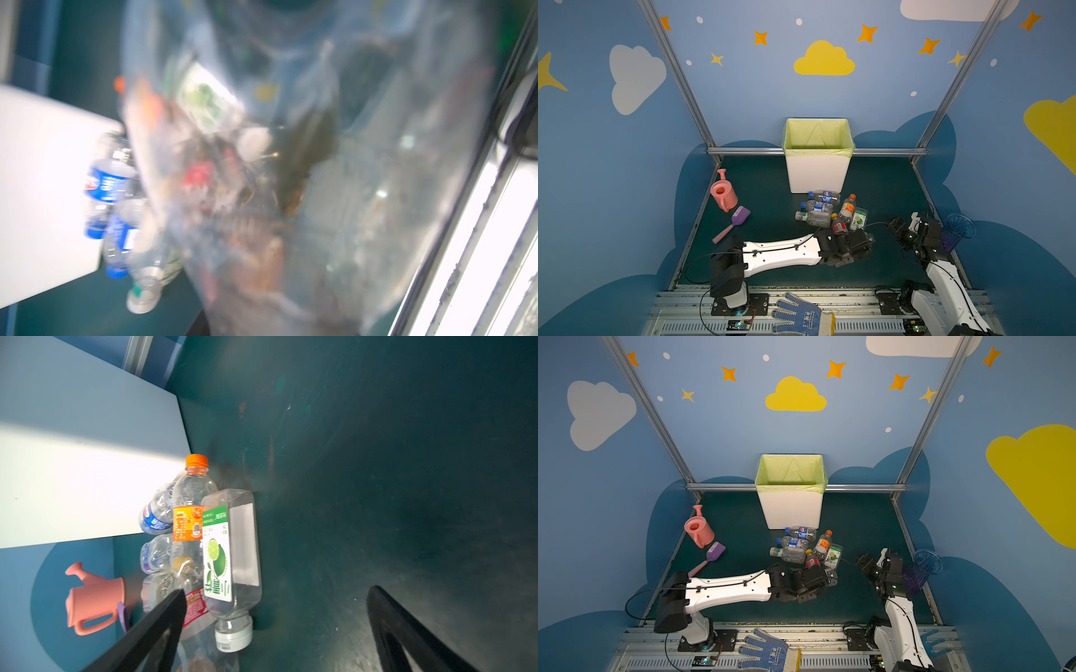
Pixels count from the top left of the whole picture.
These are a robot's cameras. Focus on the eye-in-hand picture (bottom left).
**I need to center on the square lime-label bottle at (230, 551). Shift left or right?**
Going by the photo, left.

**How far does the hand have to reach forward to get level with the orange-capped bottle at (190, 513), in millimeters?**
About 145 mm along the axis.

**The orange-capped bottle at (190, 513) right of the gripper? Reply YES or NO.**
NO

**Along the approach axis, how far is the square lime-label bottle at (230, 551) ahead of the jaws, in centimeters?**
Something like 8.9 cm.

